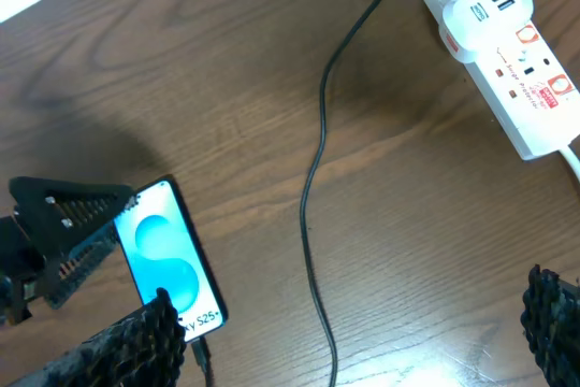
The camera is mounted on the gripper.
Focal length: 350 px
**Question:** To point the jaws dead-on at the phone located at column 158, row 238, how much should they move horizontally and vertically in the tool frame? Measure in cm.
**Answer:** Left by 18.4cm, down by 11.5cm.

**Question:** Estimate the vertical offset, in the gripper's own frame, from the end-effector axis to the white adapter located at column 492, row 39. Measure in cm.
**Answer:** Up by 6.7cm.

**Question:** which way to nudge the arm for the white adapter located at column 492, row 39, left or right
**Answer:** Right.

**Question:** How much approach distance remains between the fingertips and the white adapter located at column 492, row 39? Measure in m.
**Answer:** 0.237m.

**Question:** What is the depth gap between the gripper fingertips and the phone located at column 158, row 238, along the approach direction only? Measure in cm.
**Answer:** 22.4cm.

